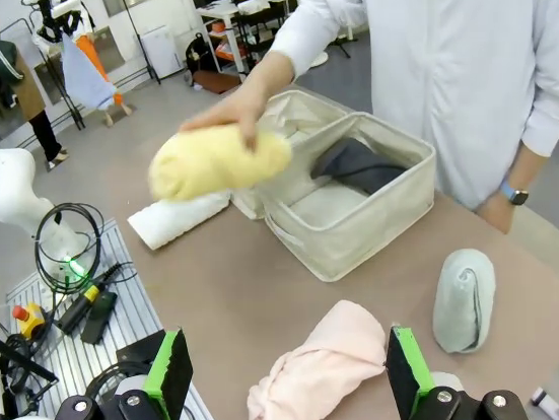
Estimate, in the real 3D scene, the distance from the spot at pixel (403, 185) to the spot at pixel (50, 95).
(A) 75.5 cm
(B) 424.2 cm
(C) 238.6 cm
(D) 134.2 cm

B

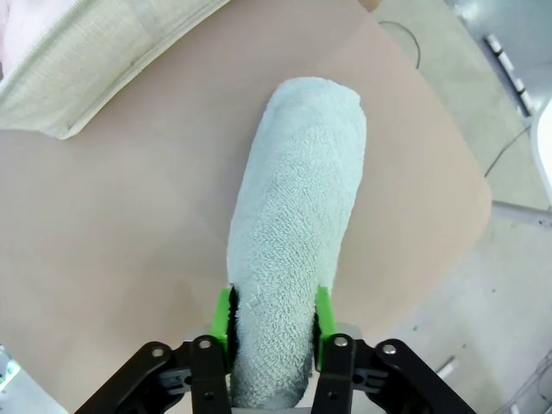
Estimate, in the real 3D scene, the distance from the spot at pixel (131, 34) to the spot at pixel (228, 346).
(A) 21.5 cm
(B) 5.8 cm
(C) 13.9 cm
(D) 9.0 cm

A

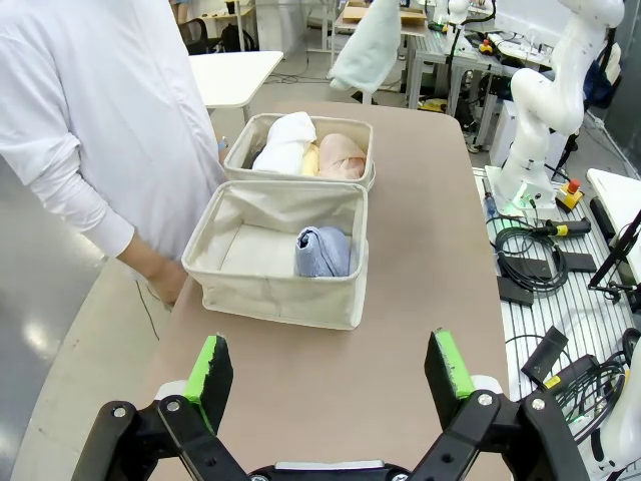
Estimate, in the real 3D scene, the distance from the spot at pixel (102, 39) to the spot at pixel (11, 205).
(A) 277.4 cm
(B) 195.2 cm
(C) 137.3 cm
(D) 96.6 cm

A

